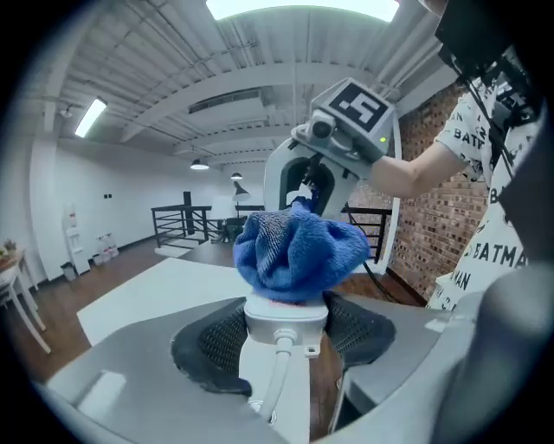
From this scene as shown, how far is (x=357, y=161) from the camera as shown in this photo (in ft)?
0.413

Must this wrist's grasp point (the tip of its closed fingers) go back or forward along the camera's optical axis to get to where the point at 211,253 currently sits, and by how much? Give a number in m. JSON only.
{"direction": "forward", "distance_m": 0.651}

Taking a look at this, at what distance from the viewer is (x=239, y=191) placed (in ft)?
2.997

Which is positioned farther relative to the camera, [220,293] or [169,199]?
[169,199]

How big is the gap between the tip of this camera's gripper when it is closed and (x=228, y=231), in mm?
1021

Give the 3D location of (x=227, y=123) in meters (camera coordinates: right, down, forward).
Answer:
(-1.109, -2.097, 2.245)

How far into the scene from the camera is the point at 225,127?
2876mm

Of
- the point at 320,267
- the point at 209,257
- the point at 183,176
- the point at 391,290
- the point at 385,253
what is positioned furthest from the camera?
the point at 183,176

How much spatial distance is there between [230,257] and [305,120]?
345.2 cm

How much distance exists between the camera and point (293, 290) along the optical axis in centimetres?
8.2

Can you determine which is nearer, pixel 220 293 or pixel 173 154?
pixel 220 293

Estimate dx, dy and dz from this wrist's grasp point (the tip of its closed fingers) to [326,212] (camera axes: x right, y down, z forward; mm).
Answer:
(38, -64, 14)

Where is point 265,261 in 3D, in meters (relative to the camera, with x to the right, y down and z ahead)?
(-0.010, 0.026, 0.087)

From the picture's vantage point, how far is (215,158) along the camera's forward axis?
4.621 m

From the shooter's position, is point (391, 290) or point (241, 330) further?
point (391, 290)

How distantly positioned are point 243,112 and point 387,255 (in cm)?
334.4

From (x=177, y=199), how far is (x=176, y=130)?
2.250 meters

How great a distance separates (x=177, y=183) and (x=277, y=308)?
5.295 m

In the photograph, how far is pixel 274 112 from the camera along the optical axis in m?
1.978

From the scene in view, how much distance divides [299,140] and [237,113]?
9.108 feet

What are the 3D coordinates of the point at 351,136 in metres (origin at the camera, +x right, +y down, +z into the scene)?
(0.076, -0.092, 0.113)

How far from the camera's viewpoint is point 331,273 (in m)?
0.074

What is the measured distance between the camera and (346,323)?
0.069 meters

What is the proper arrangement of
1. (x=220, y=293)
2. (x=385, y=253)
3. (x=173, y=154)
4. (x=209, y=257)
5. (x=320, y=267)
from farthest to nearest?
(x=173, y=154), (x=385, y=253), (x=209, y=257), (x=220, y=293), (x=320, y=267)

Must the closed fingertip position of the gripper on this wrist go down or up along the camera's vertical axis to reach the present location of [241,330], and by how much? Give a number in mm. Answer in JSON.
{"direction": "down", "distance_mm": 30}

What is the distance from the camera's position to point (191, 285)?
450mm

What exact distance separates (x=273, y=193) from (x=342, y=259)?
0.088 metres
